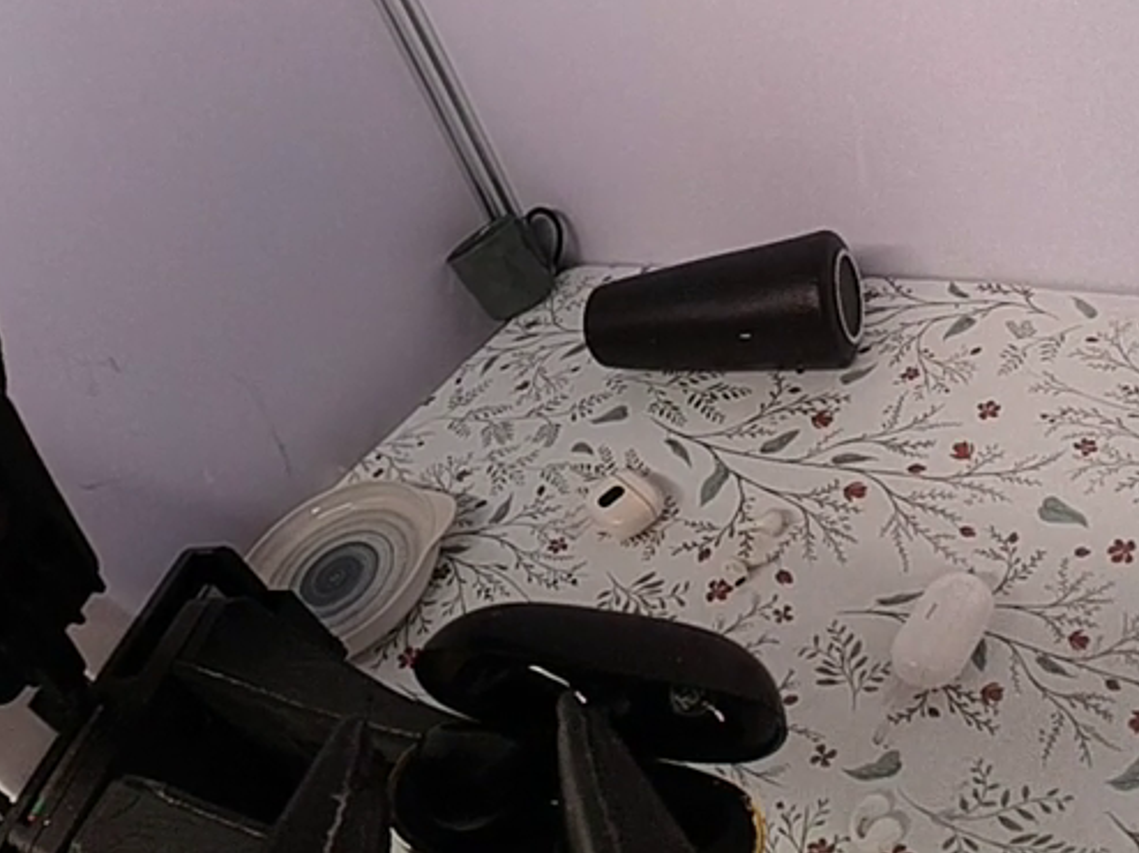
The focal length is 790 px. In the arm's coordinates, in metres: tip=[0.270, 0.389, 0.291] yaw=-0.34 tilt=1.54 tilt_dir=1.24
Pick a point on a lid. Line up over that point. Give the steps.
Lid: at (607, 676)
Spot straight below the gripper: (512, 786)
Offset right in the picture ≈ 0.019 m
Offset up in the picture ≈ 0.007 m
Picture right, in the arm's axes = (cos(yaw), sin(yaw)) = (cos(-0.34), sin(-0.34)) = (0.943, -0.333)
Picture up, in the arm's axes = (-sin(yaw), cos(yaw)) = (0.333, 0.943)
Move = offset right × picture right + offset up × picture up = 0.019 × (0.943, -0.333) + 0.007 × (0.333, 0.943) = (0.020, 0.000) m
Target = tip + move = (0.270, 0.389) + (0.020, 0.000) = (0.290, 0.389) m
Length of the move = √(0.020² + 0.000²) = 0.02000 m
Lined up already (within 0.02 m)? 0.02000 ≥ 0.02, so no
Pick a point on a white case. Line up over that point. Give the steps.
White case: at (941, 630)
Spot straight below the gripper: (512, 786)
Offset right in the picture ≈ 0.125 m
Offset up in the picture ≈ 0.153 m
Picture right, in the arm's axes = (cos(yaw), sin(yaw)) = (cos(-0.34), sin(-0.34)) = (0.943, -0.333)
Picture up, in the arm's axes = (-sin(yaw), cos(yaw)) = (0.333, 0.943)
Move = offset right × picture right + offset up × picture up = 0.125 × (0.943, -0.333) + 0.153 × (0.333, 0.943) = (0.169, 0.103) m
Target = tip + move = (0.270, 0.389) + (0.169, 0.103) = (0.439, 0.492) m
Length of the move = √(0.169² + 0.103²) = 0.198 m
Lined up already (within 0.02 m)? 0.198 ≥ 0.02, so no
